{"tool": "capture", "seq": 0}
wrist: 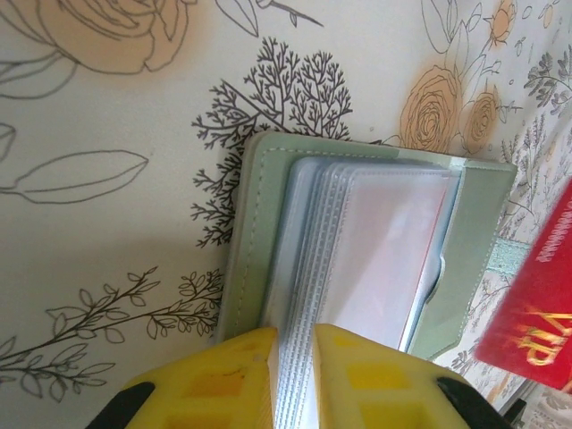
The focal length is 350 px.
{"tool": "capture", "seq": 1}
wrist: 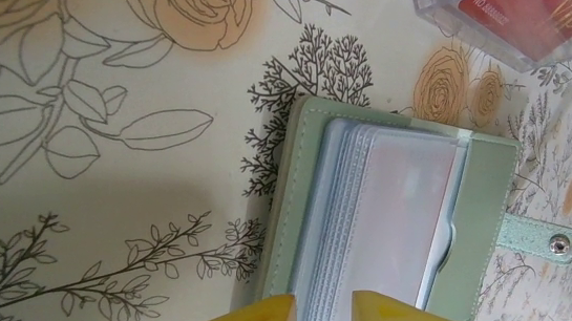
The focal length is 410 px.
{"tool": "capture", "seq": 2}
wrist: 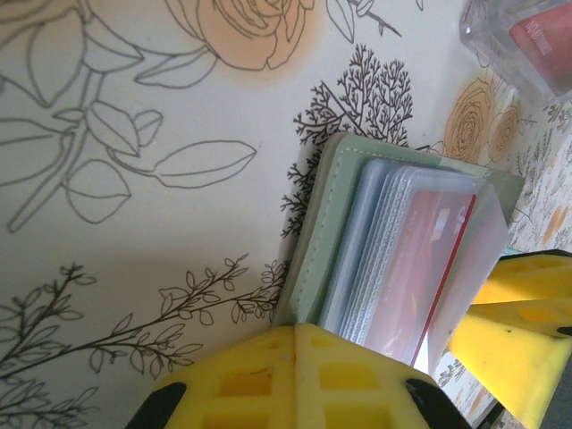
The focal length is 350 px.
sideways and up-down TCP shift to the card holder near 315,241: 4 millimetres to the right / 29 millimetres up
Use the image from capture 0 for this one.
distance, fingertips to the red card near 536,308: 98 millimetres
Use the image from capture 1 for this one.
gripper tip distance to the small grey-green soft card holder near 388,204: 46 millimetres
